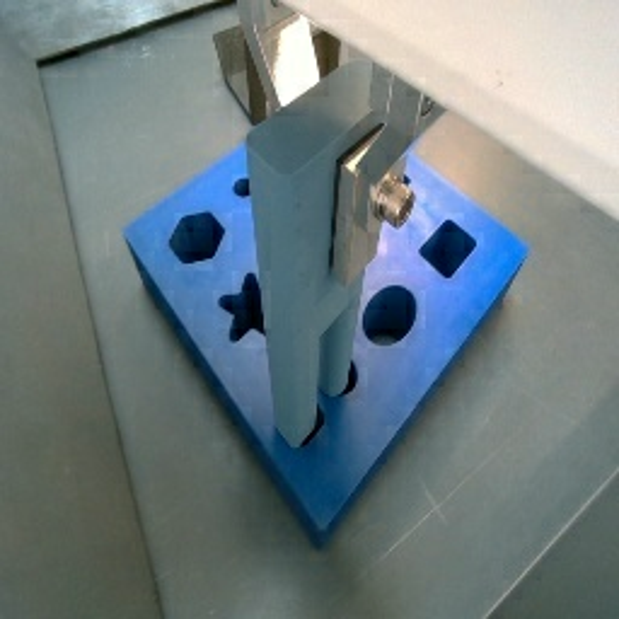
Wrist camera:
Which has the larger depth value, the spot at pixel (112, 274) or the spot at pixel (603, 455)? The spot at pixel (112, 274)
Which has the larger depth value, the spot at pixel (525, 27) or the spot at pixel (366, 298)? The spot at pixel (366, 298)
Quick one: depth of the spot at pixel (122, 499)? A rough figure will do. Don't use digits. Ten inches
